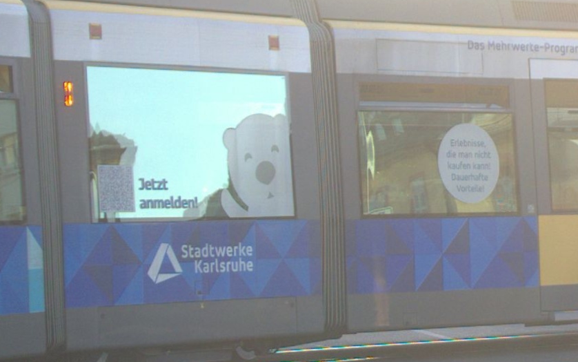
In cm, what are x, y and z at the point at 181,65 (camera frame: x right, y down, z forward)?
(-87, -92, 1916)

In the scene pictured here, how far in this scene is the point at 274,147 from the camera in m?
19.9

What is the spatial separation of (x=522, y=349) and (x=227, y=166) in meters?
4.55

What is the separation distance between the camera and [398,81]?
68.3ft

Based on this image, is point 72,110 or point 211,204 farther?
point 211,204

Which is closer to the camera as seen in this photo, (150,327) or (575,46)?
(150,327)

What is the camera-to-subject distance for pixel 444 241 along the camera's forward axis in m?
21.0

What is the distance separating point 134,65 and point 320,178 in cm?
235

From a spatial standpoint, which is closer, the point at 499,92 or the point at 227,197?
the point at 227,197

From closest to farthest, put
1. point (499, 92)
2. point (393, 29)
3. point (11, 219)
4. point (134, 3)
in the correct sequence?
point (11, 219) → point (134, 3) → point (393, 29) → point (499, 92)

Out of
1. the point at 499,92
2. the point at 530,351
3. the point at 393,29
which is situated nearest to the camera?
the point at 393,29

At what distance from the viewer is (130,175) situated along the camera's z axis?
18594mm

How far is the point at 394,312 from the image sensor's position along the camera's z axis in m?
20.7

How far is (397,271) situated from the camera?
68.0 ft

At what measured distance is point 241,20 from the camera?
19.8 m

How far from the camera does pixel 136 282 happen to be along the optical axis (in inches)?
734

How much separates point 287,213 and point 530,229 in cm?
275

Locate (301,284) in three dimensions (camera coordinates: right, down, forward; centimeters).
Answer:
(11, 87, 2006)

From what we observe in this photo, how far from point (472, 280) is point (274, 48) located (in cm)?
295

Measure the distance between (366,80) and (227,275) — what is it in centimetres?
235

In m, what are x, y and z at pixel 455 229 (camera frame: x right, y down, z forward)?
(1.49, 0.42, 21.14)

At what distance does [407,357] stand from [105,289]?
410 cm

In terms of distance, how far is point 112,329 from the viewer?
1843cm
